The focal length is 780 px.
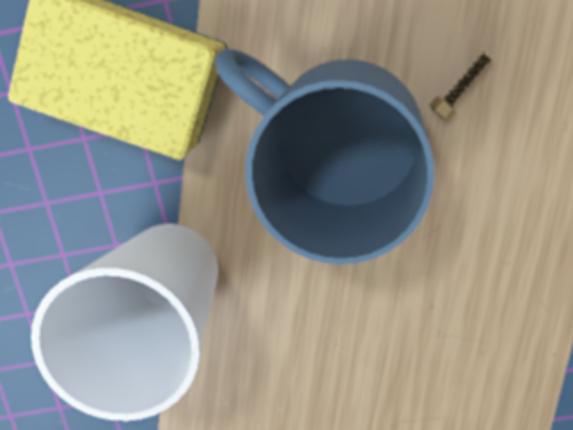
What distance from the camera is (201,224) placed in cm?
47.5

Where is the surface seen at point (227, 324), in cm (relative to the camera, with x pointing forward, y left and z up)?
(49.2, 3.6, -6.8)

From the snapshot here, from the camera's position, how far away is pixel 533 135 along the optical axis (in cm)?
43.5

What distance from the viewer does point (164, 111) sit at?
16.38 inches

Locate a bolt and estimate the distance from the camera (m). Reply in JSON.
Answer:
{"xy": [460, 87], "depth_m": 0.422}

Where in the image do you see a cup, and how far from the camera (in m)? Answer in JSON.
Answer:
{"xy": [128, 324], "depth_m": 0.461}

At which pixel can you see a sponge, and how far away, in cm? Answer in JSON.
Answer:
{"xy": [116, 70], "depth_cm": 41.3}

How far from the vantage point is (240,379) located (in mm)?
502

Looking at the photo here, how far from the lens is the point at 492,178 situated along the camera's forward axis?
0.445m

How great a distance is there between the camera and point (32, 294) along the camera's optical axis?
501mm

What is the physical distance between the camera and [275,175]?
1.391ft

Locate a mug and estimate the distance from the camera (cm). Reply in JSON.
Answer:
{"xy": [334, 157], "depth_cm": 44.8}

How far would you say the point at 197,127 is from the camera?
43.4 centimetres
